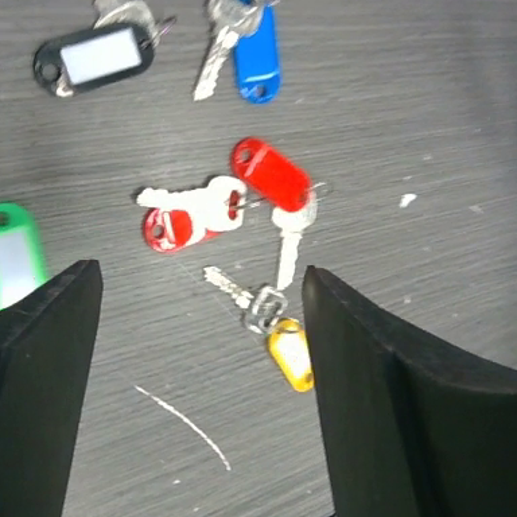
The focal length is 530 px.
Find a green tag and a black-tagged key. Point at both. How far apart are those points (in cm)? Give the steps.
Green tag: at (6, 232), depth: about 19.7 cm
Black-tagged key: at (80, 62), depth: about 20.2 cm
Difference in the image plane: about 7.0 cm
Depth difference = 20.2 - 19.7 = 0.5 cm
Distance = sqrt(difference in the image plane^2 + depth difference^2) = sqrt(7.0^2 + 0.5^2) = 7.0 cm
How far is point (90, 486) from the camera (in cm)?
24.0
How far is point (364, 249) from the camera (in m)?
0.296
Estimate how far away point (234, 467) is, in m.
0.279
